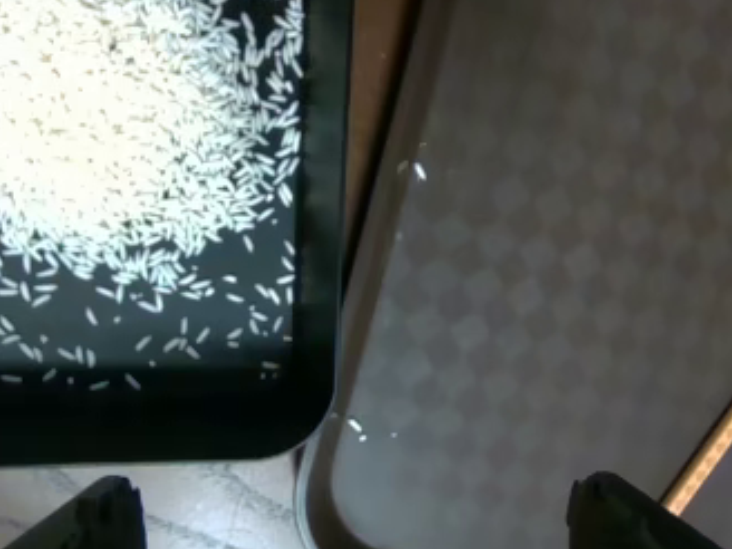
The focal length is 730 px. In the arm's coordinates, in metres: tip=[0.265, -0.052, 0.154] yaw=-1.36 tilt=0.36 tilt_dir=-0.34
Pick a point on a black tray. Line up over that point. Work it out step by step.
Black tray: at (710, 25)
Where the gripper would land: (257, 287)
Error right in the picture ≈ 0.166 m
Error up in the picture ≈ 0.095 m
Picture right, in the arm's axes = (cos(yaw), sin(yaw)) = (cos(-1.36), sin(-1.36)) = (0.209, -0.978)
Picture up, in the arm's axes = (-sin(yaw), cos(yaw)) = (0.978, 0.209)
Move = error right * picture right + error up * picture up = 0.166 * (0.209, -0.978) + 0.095 * (0.978, 0.209) = (0.128, -0.142) m
Goal = tip + move = (0.265, -0.052) + (0.128, -0.142) = (0.393, -0.194) m
Distance to move = sqrt(0.128^2 + (-0.142)^2) = 0.191 m
Already lined up (within 0.02 m)? 0.191 >= 0.02, so no
